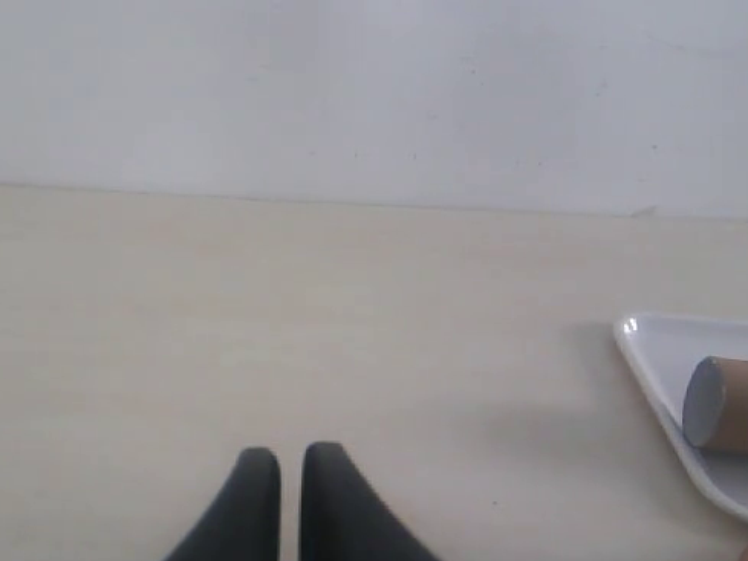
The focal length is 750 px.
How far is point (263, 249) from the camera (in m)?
0.603
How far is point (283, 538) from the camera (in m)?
0.106
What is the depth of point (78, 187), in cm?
68.9
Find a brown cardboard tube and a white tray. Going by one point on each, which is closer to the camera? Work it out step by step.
Brown cardboard tube: pixel (733, 398), depth ~ 37.7 cm
White tray: pixel (663, 347), depth ~ 50.3 cm
Depths: 37.7 < 50.3
Closer: brown cardboard tube
